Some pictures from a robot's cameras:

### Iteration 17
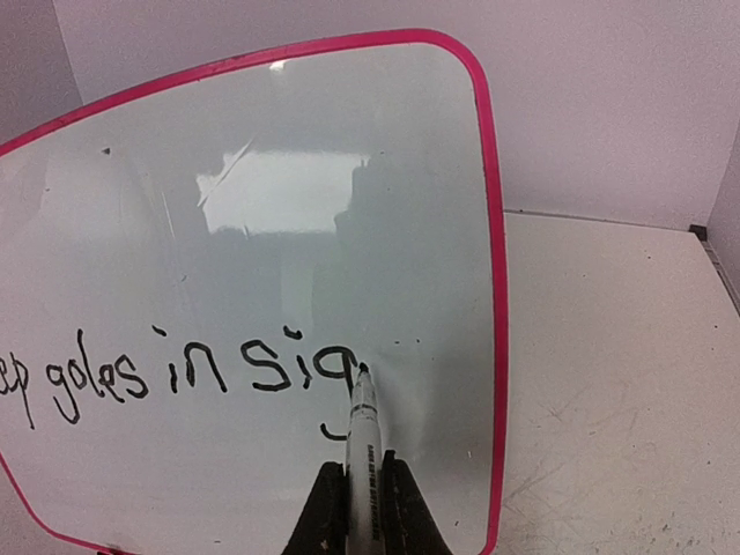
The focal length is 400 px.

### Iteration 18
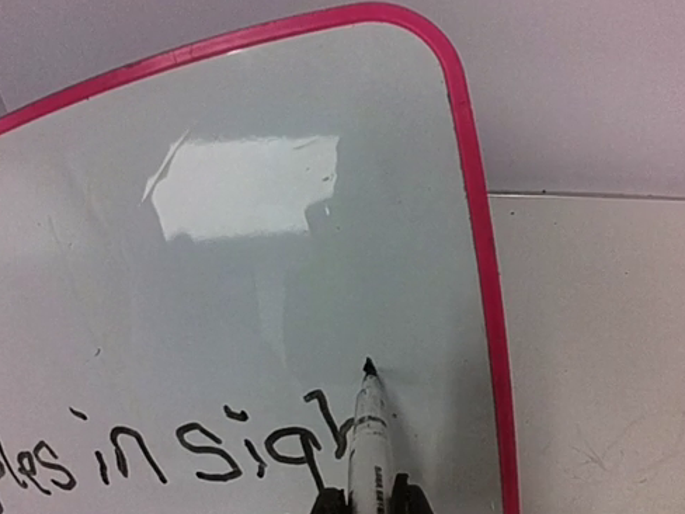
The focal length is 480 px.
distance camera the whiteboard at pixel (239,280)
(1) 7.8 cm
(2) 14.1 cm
(2)
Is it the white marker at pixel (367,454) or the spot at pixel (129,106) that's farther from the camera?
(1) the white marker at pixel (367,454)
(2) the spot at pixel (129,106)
(2)
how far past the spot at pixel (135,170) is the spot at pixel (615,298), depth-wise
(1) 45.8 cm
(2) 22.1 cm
(2)
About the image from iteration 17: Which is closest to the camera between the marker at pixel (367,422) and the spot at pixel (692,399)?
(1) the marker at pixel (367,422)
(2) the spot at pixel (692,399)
(1)
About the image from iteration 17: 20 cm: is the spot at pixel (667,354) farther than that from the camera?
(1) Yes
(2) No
(1)
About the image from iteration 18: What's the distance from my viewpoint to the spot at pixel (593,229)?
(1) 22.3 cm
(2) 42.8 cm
(2)
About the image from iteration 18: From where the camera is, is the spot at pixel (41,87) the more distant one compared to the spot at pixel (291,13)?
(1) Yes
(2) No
(1)
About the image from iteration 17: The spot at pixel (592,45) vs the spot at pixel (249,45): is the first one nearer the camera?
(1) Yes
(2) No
(1)
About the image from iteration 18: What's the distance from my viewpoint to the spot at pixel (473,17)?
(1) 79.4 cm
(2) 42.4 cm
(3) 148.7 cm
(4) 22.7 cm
(2)
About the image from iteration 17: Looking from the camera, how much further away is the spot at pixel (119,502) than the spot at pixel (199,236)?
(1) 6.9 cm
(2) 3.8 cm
(2)
